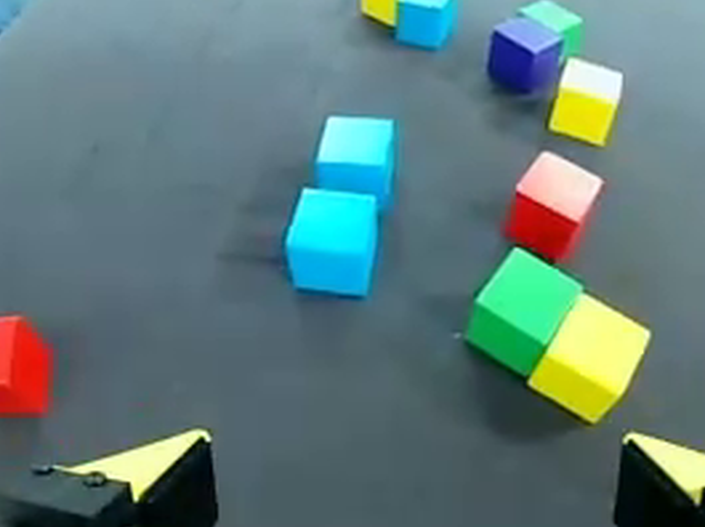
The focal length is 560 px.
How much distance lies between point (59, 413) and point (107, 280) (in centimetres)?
6.5

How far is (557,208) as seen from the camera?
0.213 metres

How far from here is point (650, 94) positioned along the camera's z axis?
0.301 m

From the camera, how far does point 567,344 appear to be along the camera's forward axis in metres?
0.180

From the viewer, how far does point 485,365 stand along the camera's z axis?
0.688 feet

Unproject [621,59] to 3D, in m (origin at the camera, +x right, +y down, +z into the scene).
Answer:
(0.175, -0.135, 0.322)

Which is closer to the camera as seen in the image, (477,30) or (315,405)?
(315,405)

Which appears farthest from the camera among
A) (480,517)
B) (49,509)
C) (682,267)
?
(682,267)

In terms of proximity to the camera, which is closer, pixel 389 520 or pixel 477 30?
pixel 389 520

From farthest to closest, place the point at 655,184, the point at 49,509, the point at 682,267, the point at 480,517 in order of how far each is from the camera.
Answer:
the point at 655,184, the point at 682,267, the point at 480,517, the point at 49,509

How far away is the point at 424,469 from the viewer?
188 mm

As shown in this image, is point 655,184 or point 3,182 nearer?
point 655,184

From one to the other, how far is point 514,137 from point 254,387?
0.597 ft

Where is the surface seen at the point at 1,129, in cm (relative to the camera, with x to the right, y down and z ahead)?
(-23.5, -8.4, 31.0)

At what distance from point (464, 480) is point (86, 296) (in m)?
0.178

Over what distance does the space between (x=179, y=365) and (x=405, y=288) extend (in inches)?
3.85

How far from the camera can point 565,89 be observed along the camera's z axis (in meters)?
0.259

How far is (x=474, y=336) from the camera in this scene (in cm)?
20.8

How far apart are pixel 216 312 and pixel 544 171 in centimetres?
15.0

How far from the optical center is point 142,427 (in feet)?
0.657

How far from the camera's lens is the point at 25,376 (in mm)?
193

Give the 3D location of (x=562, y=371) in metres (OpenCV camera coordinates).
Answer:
(0.072, 0.038, 0.182)

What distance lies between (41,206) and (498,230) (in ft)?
0.774
